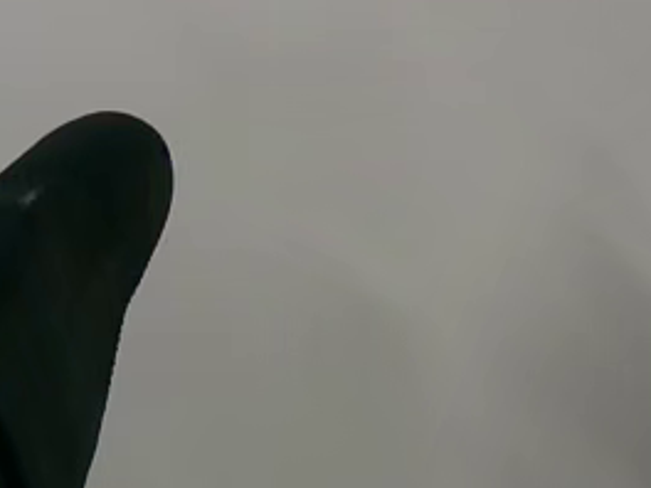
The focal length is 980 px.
- Could you check if the point at [625, 462] is closer to the camera than 20 centimetres? True or false?
- true
- Depth of the point at [11, 250] from the viewer? A rough figure will do. Write numbers in words.
- seven centimetres
- distance camera the point at [114, 195]
A rough figure will do. Write numbers in words.
- ten centimetres
- Tell me the distance from the viewpoint to the point at [417, 304]. A rough figure will do. Write numbers in words.
- fifteen centimetres
- farther from camera: the point at [136, 225] than the point at [452, 326]? True or false?
- false
- Can you tell how far the point at [457, 287] is from the camera? A rough figure will do. Write numbers in words.
- sixteen centimetres
- Determine the distance from the point at [114, 195] to the point at [11, 250]. A rough figure will do. Write numbers in words.
- two centimetres
